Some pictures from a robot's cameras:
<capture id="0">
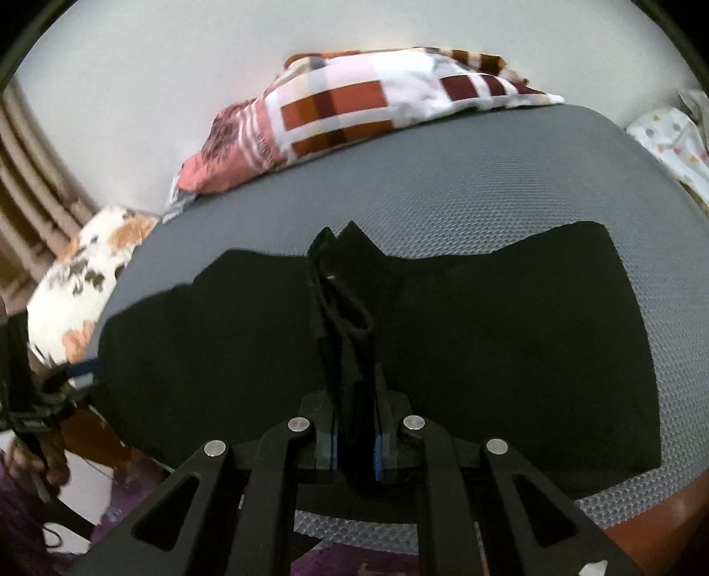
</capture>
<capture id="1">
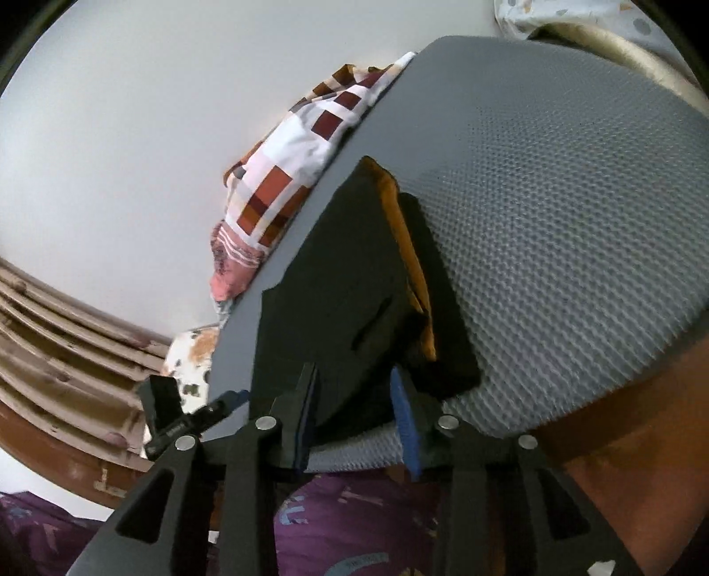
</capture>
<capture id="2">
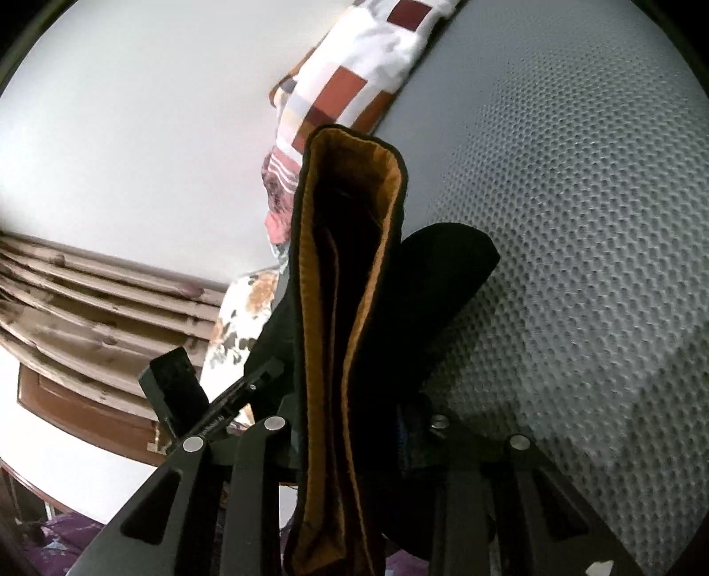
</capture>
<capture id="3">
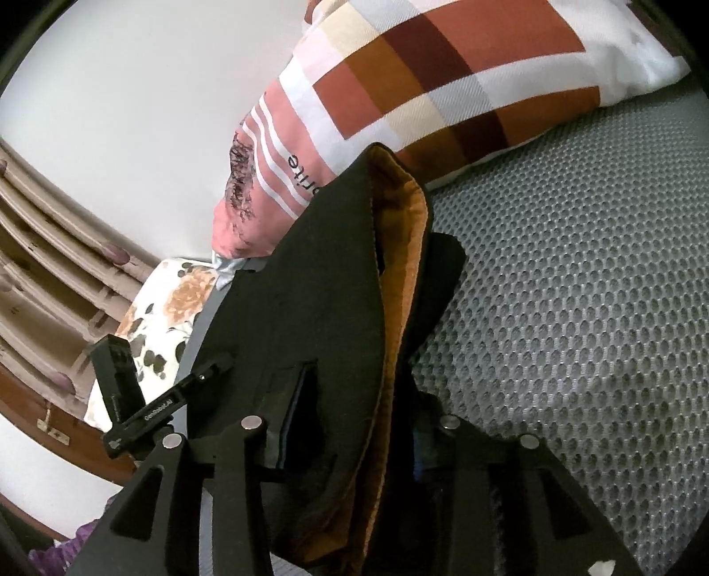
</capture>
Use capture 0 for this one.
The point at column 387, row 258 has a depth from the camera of 205 mm.
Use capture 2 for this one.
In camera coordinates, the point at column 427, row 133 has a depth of 225 mm.
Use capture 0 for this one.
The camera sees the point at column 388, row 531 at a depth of 109 mm.
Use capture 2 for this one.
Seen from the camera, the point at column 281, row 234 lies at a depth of 676 mm.
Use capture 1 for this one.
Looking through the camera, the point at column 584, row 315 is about 96 mm away.
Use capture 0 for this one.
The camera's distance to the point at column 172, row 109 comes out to 469 mm.
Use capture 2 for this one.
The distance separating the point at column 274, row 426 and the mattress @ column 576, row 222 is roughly 145 mm.
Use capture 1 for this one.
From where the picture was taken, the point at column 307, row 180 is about 528 mm away.
